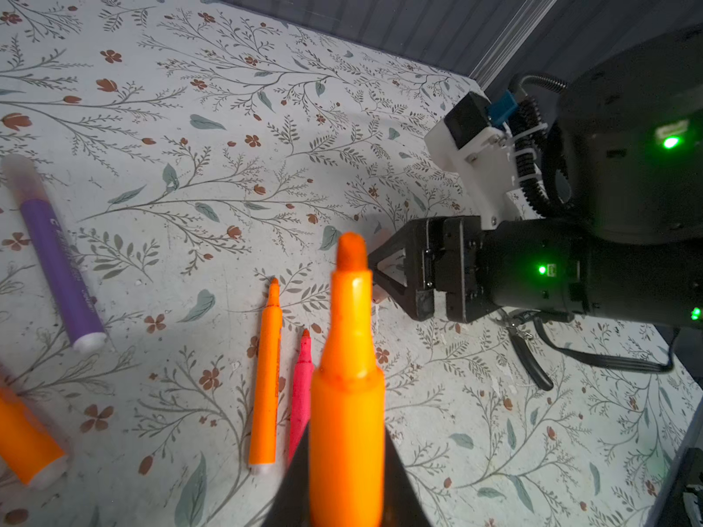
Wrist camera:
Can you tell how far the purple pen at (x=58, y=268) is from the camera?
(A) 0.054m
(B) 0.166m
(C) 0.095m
B
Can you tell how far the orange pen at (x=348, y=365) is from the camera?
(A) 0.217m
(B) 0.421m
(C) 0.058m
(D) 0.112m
C
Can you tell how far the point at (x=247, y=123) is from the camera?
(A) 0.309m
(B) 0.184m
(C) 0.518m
A
